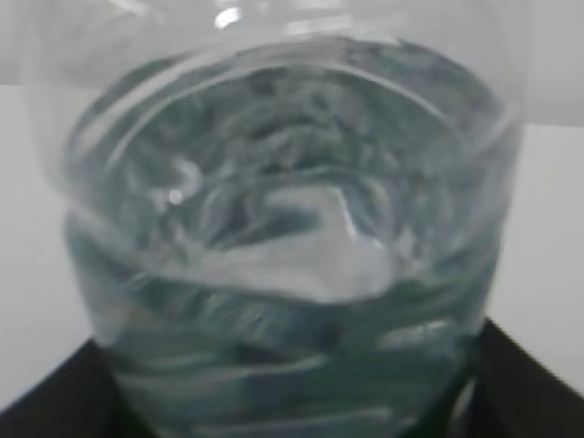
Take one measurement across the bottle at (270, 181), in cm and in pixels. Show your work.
Actual span ≈ 17.3 cm
Edges: (55, 181), (511, 181)
Apparent span = 511 - 55 = 456 px
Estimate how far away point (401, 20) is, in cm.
30.8
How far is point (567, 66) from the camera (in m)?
0.300
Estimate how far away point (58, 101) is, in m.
0.336
